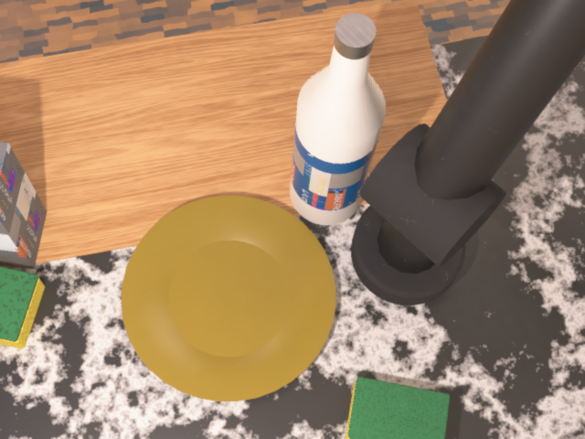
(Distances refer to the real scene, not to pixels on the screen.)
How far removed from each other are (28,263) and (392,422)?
383 mm

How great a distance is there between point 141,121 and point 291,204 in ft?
0.61

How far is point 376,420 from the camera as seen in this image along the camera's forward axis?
0.83 metres

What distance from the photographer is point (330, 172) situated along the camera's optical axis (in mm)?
816

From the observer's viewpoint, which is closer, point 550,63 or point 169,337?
point 550,63

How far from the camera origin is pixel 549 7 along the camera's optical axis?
1.962 ft

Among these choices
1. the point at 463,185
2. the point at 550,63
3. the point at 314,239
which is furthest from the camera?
the point at 314,239

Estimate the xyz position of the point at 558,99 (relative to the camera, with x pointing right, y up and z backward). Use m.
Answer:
(0.294, 0.133, -1.003)

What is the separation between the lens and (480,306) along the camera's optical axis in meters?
0.91

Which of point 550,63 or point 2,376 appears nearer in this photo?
point 550,63

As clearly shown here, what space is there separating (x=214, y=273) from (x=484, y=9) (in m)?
1.15

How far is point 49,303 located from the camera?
2.938ft

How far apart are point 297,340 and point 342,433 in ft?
0.32

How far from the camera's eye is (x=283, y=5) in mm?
1823

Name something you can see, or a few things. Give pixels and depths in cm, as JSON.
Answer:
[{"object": "plate", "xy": [228, 298], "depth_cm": 90.0}]

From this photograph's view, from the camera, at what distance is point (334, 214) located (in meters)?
0.91

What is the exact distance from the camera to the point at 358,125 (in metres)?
0.75

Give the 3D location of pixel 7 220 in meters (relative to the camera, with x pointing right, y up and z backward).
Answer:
(-0.253, -0.001, -0.805)
